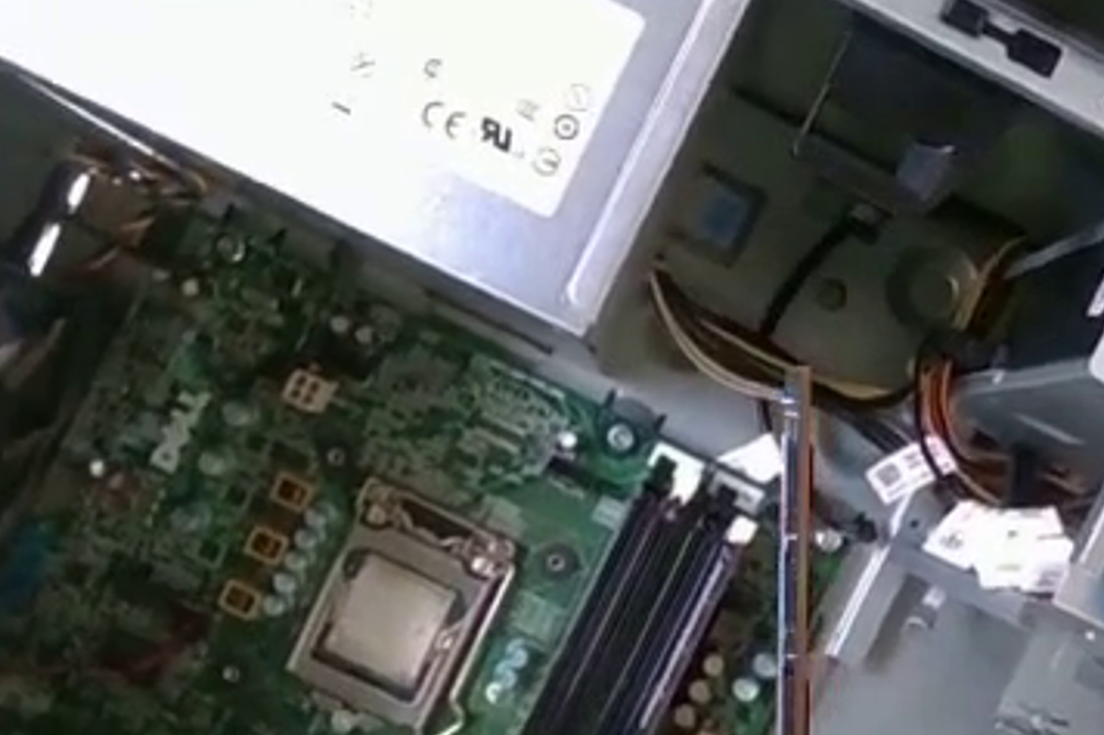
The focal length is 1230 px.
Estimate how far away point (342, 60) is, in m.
0.234
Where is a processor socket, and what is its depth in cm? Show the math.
Location: (410, 596)
Edge pixels: (354, 709), (447, 513)
Span in pixels = √((447 - 354)² + (709 - 513)²) = 217 px
Real span ≈ 6.7 cm
Depth = focal length × real span / span in pixels = 1230 × 6.7 / 217 = 38.0 cm
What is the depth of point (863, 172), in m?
0.385
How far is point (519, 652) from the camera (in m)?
0.376
